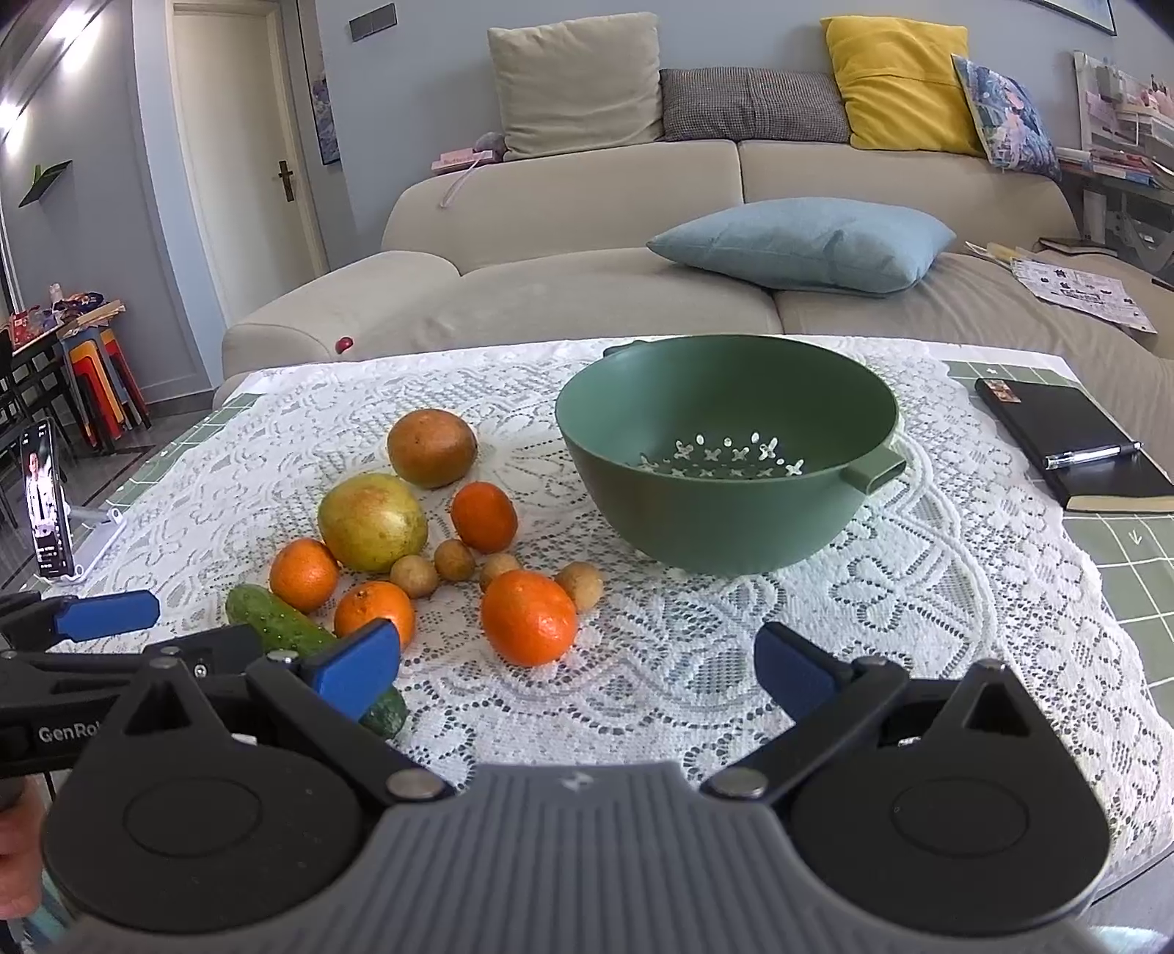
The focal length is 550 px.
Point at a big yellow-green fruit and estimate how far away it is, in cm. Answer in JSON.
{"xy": [373, 521], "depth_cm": 30.1}
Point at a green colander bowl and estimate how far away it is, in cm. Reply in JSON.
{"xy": [727, 455], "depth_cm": 39.1}
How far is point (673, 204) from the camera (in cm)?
118.2
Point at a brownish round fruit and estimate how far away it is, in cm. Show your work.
Position in the image: (430, 445)
Opposite edges: (390, 461), (473, 433)
Apparent size = √((473 - 390)² + (461 - 433)²) = 88 px
Actual size ≈ 6.5 cm
Depth = focal length · actual size / apparent size = 550 · 6.5 / 88 = 40.6 cm
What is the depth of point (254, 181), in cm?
215.5
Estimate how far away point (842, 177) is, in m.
1.05
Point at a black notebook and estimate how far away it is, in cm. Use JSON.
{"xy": [1049, 419], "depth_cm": 35.0}
